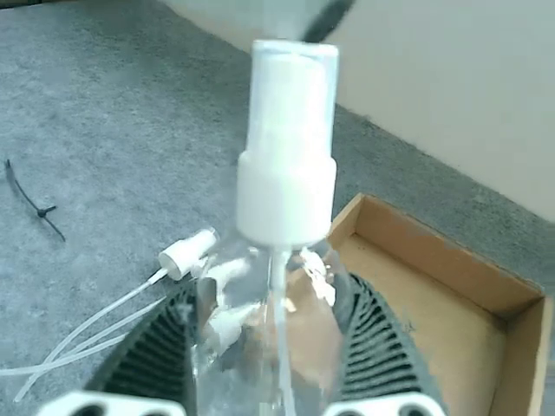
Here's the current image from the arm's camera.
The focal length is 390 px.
Camera distance of the box located at x=451, y=287 in centimetres?

30.8 cm, roughly.

Camera distance of the point at x=478, y=74 in centimetres?

38.7 cm, roughly.

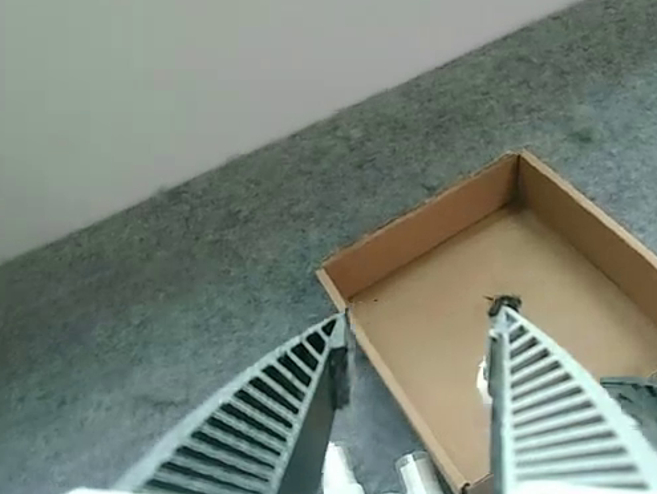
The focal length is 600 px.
Camera distance of the point at x=527, y=57 in centimetres?

48.5 cm, roughly.

Camera distance of the point at x=357, y=23 in centimetres?

45.9 cm, roughly.

